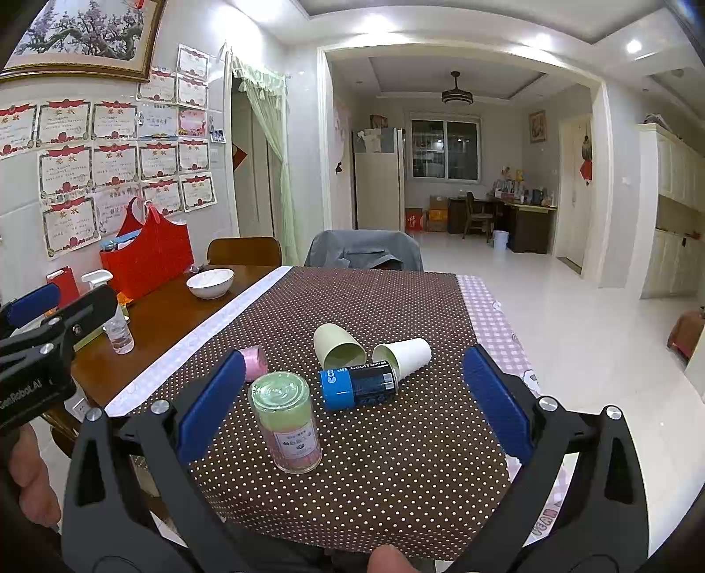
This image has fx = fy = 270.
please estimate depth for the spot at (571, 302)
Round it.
78 in
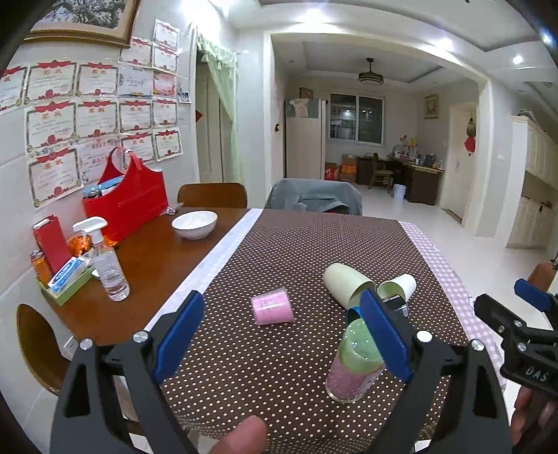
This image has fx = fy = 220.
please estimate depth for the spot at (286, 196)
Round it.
46 in
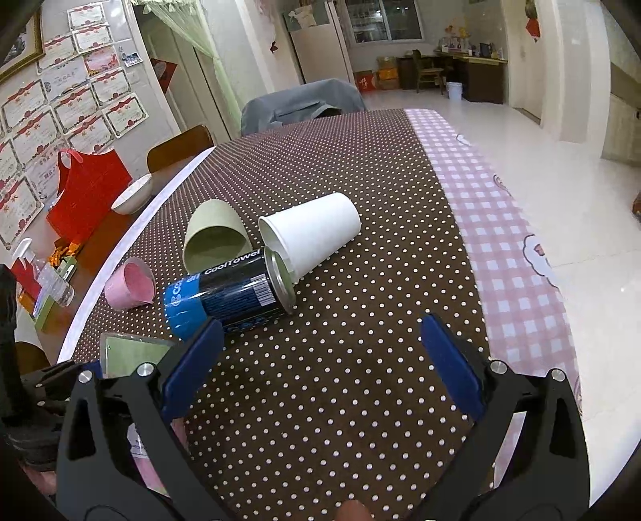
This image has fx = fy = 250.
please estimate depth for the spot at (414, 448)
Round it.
5 in
